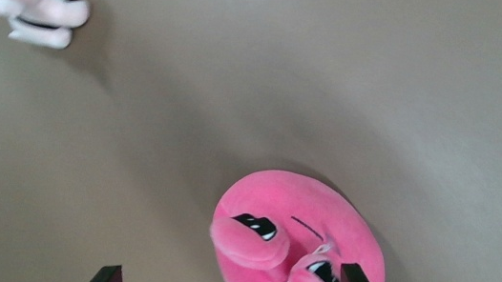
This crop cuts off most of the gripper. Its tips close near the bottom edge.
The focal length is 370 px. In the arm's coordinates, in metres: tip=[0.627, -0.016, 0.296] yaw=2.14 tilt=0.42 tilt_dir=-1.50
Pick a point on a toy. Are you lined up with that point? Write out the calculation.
Toy: at (302, 258)
Where the gripper would land: (318, 215)
Offset right in the image ≈ -0.002 m
Offset up in the image ≈ -0.026 m
Image right, in the arm's axes = (cos(yaw), sin(yaw)) = (cos(2.14), sin(2.14)) = (-0.539, 0.842)
Image up, in the arm's axes = (-sin(yaw), cos(yaw)) = (-0.842, -0.539)
Move = offset right * image right + offset up * image up = -0.002 * (-0.539, 0.842) + (-0.026) * (-0.842, -0.539) = (0.023, 0.012) m
New position = tip + move = (0.627, -0.016) + (0.023, 0.012) = (0.650, -0.004) m
Distance to move = sqrt(0.023^2 + 0.012^2) = 0.026 m
Lined up (within 0.02 m)? 0.026 >= 0.02, so no
